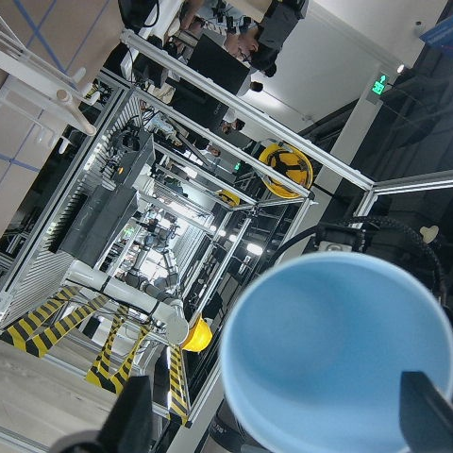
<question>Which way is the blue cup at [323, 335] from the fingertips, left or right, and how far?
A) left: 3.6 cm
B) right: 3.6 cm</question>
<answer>B)</answer>
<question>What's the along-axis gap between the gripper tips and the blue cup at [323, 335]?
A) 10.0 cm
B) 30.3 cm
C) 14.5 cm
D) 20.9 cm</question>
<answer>A)</answer>
